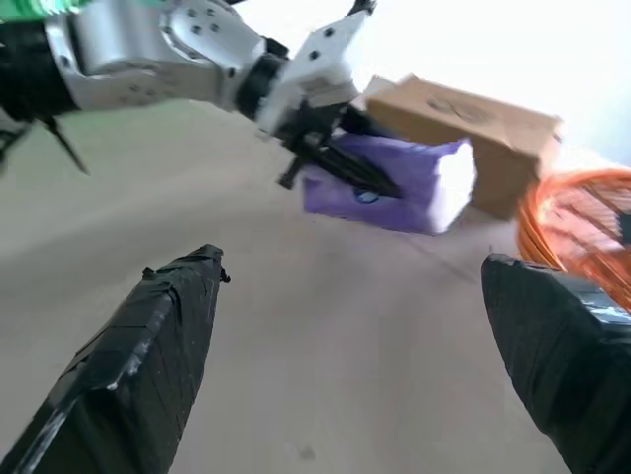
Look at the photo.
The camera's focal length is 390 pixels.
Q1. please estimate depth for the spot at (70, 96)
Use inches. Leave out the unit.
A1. 9.4

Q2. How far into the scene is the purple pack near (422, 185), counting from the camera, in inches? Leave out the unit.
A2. 9.5

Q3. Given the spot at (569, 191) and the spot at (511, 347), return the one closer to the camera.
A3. spot at (511, 347)

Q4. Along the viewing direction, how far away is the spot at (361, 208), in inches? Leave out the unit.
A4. 10.7

